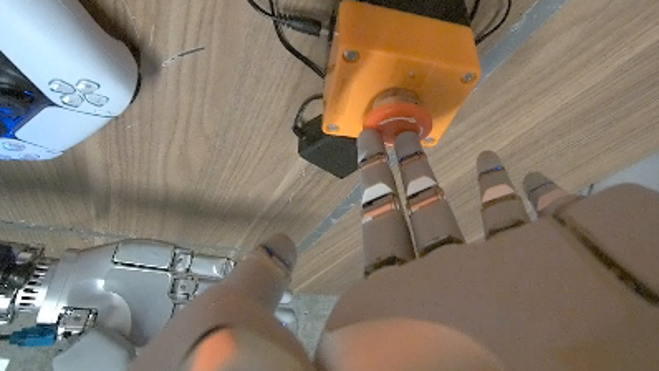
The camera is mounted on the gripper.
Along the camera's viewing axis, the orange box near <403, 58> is sixteen centimetres out.
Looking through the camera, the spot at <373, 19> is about seventeen centimetres away.
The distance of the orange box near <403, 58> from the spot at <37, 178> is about thirty-seven centimetres.
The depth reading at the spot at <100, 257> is thirty-eight centimetres.
